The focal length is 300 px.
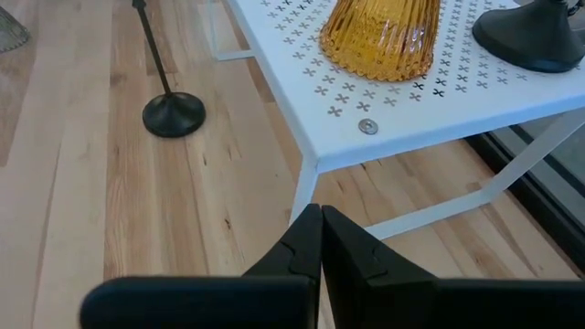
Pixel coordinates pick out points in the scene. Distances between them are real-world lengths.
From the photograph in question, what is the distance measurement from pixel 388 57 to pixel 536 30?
10.6 centimetres

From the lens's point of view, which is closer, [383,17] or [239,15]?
[383,17]

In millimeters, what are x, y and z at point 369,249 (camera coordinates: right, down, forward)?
(18, 20, 71)

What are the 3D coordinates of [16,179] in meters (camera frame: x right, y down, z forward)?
(-0.255, 0.012, 0.273)

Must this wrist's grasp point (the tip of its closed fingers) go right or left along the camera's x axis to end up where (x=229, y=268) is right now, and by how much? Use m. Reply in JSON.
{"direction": "left", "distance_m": 0.063}

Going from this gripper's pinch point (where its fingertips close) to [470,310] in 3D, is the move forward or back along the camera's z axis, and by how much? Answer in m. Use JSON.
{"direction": "back", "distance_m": 0.072}

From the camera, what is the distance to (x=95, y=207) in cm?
26.4

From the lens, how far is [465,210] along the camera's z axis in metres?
0.303

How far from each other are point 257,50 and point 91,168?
0.218m

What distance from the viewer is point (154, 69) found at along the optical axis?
38.7cm

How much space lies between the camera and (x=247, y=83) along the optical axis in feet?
1.276

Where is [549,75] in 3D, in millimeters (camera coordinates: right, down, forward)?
(157, -56, 182)

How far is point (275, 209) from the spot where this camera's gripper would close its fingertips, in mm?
176

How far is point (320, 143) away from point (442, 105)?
2.93 inches

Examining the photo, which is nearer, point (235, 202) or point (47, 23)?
point (235, 202)

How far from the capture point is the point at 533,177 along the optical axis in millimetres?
318

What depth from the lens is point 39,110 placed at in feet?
1.072

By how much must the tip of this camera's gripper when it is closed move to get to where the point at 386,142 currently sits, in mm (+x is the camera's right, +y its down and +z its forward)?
(32, -30, 29)

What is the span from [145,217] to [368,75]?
0.221 m

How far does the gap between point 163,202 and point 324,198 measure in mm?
151

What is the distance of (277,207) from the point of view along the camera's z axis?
0.283 meters

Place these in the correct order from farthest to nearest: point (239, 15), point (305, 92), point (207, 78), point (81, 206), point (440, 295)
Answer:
point (207, 78) > point (81, 206) > point (239, 15) > point (305, 92) > point (440, 295)

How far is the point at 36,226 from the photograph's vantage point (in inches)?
9.82

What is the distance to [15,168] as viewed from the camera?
28.0 centimetres

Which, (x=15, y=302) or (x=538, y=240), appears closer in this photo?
(x=15, y=302)

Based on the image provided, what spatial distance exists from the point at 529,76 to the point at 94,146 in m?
0.371

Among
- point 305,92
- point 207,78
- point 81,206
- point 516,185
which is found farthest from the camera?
point 207,78
